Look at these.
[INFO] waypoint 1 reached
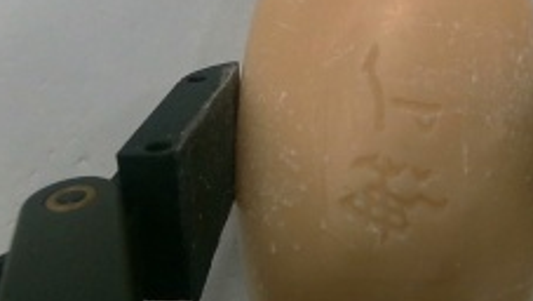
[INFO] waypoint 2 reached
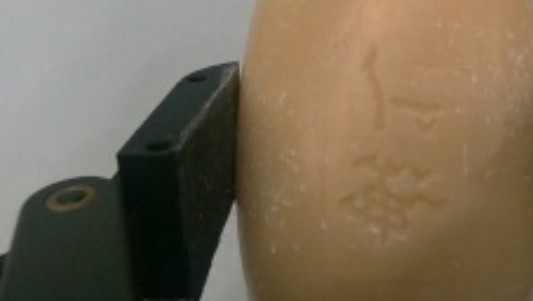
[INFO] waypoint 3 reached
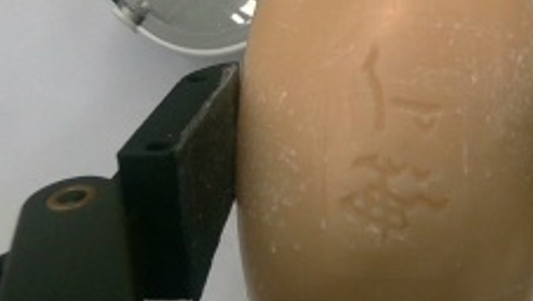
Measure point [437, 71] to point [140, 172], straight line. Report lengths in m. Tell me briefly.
approx 0.046 m

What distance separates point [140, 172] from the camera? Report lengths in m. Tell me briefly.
Depth: 0.075 m.

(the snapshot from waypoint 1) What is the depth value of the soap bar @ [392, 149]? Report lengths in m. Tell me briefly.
Looks like 0.075 m.

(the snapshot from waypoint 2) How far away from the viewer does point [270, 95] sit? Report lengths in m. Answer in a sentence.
It's roughly 0.085 m from the lens.

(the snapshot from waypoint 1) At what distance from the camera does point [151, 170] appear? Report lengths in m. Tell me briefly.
0.074 m.

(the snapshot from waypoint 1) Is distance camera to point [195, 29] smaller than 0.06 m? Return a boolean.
False

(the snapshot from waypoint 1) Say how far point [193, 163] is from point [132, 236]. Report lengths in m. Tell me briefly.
Roughly 0.013 m.

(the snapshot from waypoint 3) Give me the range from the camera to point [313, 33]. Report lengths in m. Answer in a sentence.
Its depth is about 0.081 m.

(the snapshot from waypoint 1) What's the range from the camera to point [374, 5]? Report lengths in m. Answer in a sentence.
It's about 0.077 m away.

